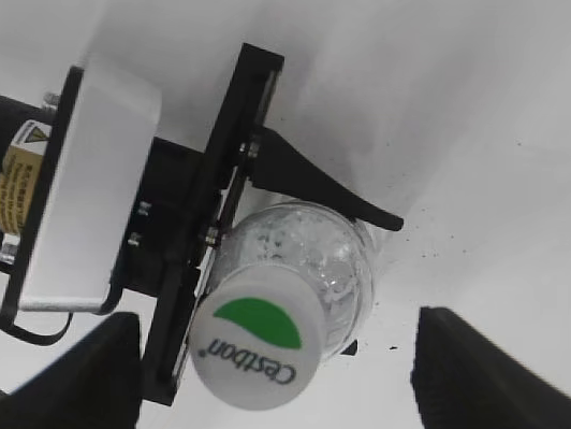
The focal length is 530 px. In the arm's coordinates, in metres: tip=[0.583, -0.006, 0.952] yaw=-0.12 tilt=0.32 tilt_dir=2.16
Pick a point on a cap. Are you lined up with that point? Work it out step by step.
Cap: pixel (255, 335)
Spot straight below the gripper: (279, 349)
Error right in the picture ≈ -0.004 m
Error up in the picture ≈ 0.003 m
Picture right, in the arm's axes = (cos(yaw), sin(yaw)) = (cos(-0.12), sin(-0.12)) = (0.993, -0.120)
Picture up, in the arm's axes = (-sin(yaw), cos(yaw)) = (0.120, 0.993)
Move = error right × picture right + error up × picture up = -0.004 × (0.993, -0.120) + 0.003 × (0.120, 0.993) = (-0.004, 0.003) m
New position = tip + move = (0.583, -0.006) + (-0.004, 0.003) = (0.579, -0.003) m
Length of the move = √((-0.004)² + 0.003²) = 0.005 m
Lined up (within 0.02 m)? 0.005 < 0.02, so yes
